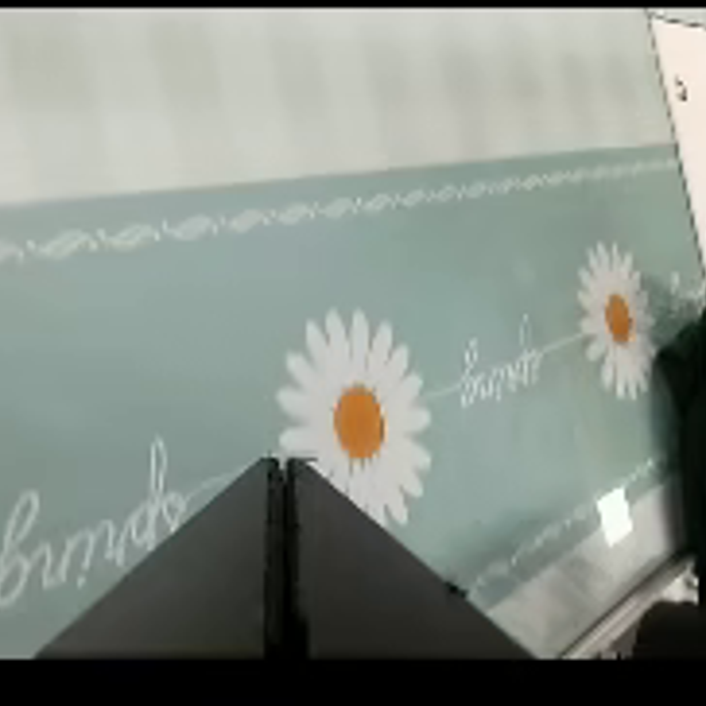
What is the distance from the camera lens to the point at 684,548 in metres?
0.758

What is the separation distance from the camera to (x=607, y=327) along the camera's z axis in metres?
0.722

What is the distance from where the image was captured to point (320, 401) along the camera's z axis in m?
0.482

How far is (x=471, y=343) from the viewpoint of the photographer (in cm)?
58.9

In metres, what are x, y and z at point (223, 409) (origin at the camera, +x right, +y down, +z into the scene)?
(-0.061, 0.026, 0.435)

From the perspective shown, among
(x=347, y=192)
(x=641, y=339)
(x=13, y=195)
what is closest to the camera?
(x=13, y=195)

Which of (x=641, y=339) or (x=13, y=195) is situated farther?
(x=641, y=339)

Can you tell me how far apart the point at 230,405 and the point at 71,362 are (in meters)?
0.085

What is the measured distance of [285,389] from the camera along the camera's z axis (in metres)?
0.466

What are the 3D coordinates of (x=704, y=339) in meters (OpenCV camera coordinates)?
(0.303, -0.012, 0.826)

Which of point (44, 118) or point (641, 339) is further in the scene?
point (641, 339)

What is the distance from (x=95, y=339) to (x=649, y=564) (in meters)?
0.492

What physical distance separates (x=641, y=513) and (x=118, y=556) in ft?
1.509

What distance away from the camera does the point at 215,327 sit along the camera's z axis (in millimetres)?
439

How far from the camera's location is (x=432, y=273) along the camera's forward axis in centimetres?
57.1

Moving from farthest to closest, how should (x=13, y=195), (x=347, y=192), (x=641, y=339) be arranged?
1. (x=641, y=339)
2. (x=347, y=192)
3. (x=13, y=195)

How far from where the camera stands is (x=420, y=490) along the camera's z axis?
1.741ft

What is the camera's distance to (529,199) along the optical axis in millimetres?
668

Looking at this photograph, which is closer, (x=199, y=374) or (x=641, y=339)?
(x=199, y=374)

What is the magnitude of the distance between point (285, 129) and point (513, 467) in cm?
26.0

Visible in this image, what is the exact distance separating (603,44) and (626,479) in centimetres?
36.3

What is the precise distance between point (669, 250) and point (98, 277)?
581 millimetres

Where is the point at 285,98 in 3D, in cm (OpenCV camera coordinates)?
(-3.6, -13.6, 49.6)
